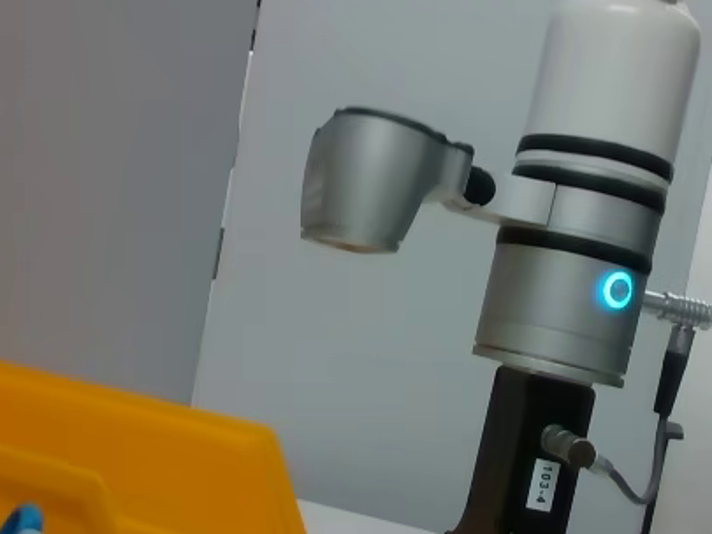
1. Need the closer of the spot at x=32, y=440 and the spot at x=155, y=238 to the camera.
the spot at x=32, y=440
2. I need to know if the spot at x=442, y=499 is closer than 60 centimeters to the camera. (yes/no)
no
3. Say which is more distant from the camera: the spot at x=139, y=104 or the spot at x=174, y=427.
the spot at x=139, y=104
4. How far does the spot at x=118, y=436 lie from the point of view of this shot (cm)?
53.3 centimeters
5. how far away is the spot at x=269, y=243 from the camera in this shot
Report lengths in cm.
90.7 centimeters
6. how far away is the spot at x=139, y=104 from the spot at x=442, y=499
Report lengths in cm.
41.0 centimeters
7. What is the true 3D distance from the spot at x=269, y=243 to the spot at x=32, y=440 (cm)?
38.4 centimeters
